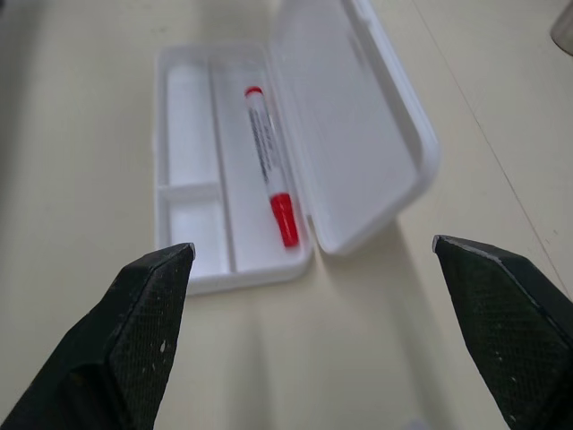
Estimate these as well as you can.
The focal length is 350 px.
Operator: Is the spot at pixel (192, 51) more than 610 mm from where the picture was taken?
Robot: No
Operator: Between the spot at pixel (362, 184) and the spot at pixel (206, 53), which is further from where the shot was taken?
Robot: spot at pixel (206, 53)
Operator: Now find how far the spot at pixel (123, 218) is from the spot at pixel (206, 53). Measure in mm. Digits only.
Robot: 160
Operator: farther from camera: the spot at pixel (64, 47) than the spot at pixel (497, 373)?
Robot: Yes
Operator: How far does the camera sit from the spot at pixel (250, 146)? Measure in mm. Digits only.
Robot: 244
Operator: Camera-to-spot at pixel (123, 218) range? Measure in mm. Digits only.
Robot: 210
